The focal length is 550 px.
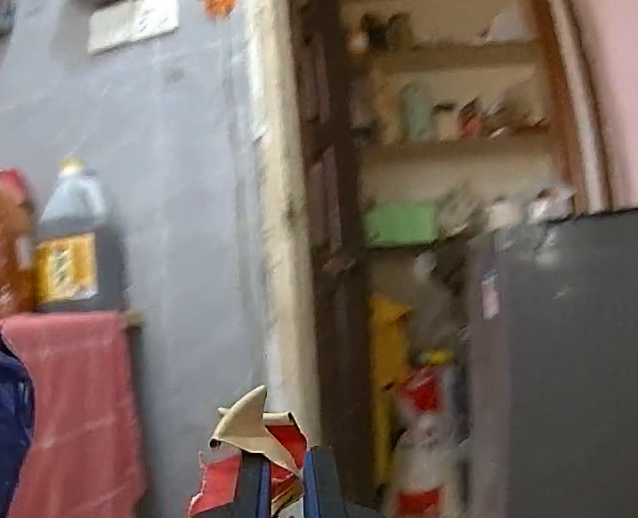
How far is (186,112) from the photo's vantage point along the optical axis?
32.52 inches

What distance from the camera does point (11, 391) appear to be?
196 millimetres

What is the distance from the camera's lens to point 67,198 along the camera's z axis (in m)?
0.792

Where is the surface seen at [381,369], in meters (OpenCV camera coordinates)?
(0.196, 0.341, 1.671)

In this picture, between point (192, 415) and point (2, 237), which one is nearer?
point (2, 237)

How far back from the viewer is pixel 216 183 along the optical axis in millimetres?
812

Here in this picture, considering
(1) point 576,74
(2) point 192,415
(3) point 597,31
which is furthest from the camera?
(1) point 576,74

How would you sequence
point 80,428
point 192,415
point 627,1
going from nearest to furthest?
point 80,428 → point 192,415 → point 627,1

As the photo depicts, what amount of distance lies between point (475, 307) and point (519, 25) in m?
1.263

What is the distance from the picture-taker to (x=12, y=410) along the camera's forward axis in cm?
19.3

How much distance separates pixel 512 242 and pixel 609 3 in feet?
3.178

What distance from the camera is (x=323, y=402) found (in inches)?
33.63

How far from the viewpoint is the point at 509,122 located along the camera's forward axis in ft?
6.499

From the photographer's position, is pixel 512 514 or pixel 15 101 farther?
pixel 512 514

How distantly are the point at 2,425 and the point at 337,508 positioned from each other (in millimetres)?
163

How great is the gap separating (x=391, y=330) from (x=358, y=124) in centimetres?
82.5

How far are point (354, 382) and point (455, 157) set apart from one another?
38.94 inches

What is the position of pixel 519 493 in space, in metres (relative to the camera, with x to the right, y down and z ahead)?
(0.439, 0.489, 1.042)

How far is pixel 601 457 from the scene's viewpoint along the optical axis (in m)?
1.012

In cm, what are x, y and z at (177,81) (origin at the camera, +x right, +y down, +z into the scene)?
(-22.2, -29.0, 83.1)

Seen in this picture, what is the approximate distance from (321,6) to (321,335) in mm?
1236

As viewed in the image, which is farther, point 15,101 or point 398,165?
point 398,165

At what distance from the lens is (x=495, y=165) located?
6.618 ft
